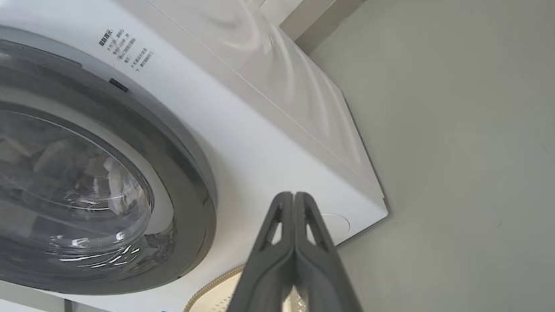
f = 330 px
Relative to the camera, the spot at x=436, y=274 sits at a depth of 42.7 cm.
The spot at x=352, y=243 lies at roughly 55.6 cm from the camera.
By my estimate, the spot at x=446, y=75 is 58.6 cm from the camera.
The spot at x=21, y=273 lies at roughly 51.7 cm from the camera.
From the lens, the spot at x=480, y=280 is about 38.5 cm away.
The spot at x=465, y=219 is at a depth of 43.4 cm.
